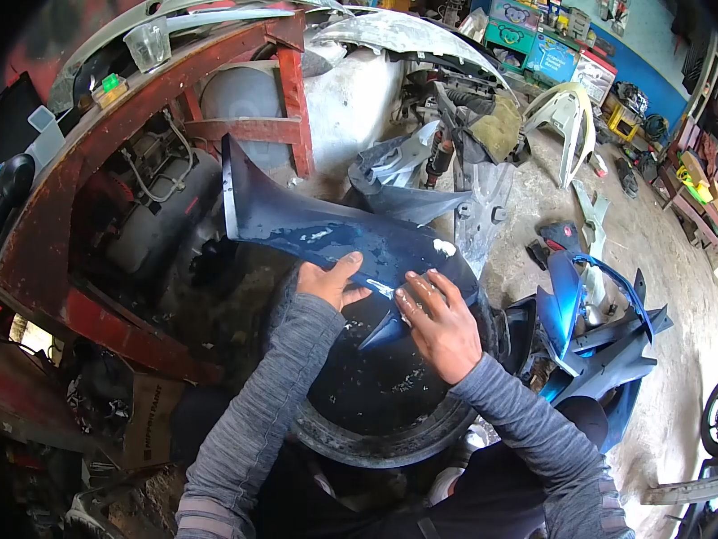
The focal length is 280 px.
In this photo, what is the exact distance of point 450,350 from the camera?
0.298 meters

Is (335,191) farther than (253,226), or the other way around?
(335,191)

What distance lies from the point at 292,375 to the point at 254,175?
0.312m

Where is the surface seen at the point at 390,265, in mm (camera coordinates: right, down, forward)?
(43, -5, 372)

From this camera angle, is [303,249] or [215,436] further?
[303,249]

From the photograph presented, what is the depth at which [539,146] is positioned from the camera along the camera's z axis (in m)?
1.218

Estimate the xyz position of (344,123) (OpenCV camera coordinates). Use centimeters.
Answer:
(-4.8, -46.8, 79.9)

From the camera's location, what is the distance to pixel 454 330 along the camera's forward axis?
297 mm

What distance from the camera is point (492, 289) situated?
2.691ft

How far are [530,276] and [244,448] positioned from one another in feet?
3.186

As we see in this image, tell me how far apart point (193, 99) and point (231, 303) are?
79.9 cm

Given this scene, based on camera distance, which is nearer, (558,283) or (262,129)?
(558,283)

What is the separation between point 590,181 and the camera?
110.4cm

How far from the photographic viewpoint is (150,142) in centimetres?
53.1

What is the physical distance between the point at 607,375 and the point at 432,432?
0.594 m

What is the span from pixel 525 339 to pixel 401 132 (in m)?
1.069

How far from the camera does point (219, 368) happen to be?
628mm

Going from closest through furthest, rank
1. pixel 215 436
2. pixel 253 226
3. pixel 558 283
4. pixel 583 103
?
pixel 215 436, pixel 253 226, pixel 558 283, pixel 583 103

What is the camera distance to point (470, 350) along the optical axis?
30.5 cm

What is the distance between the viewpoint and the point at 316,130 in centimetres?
85.8

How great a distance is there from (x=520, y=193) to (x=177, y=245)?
4.361 feet

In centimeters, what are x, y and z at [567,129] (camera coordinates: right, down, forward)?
(94.0, -65.2, 87.0)

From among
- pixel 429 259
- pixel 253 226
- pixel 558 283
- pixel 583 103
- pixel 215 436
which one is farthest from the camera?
pixel 583 103
